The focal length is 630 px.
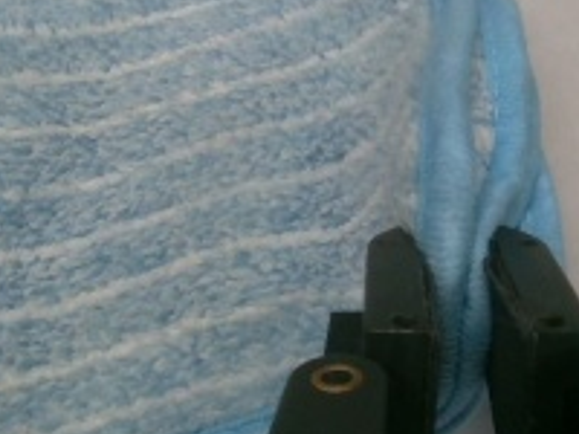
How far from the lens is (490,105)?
0.11 meters

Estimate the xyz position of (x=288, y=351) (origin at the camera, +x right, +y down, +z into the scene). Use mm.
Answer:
(0, 24, 112)

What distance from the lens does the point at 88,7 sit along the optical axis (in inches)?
6.57

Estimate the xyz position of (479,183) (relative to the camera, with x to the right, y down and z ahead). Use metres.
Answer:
(0.029, -0.005, 0.094)

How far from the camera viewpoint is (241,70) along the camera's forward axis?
0.493 feet

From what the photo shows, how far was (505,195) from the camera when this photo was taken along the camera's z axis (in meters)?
0.09

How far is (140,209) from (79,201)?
13 mm

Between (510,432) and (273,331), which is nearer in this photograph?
(510,432)

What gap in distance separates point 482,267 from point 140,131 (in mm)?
86

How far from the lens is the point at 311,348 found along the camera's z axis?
0.367ft

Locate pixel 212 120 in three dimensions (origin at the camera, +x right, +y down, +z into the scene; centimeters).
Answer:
(-1.6, -2.1, 14.3)

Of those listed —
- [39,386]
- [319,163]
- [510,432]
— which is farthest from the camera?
[319,163]

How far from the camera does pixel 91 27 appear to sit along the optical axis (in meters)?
0.16

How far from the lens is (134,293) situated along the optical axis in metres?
0.12

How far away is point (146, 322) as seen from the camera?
116 mm

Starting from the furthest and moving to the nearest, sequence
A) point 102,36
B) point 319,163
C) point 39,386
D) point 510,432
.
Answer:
point 102,36 > point 319,163 > point 39,386 > point 510,432

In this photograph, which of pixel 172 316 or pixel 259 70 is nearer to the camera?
pixel 172 316

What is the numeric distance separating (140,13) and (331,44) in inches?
2.03

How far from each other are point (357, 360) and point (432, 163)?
3.5cm

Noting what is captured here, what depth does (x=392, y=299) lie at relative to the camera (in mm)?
80

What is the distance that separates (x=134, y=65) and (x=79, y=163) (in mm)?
31

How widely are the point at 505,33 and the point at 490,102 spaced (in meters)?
0.03

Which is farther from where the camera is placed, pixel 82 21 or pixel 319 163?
pixel 82 21
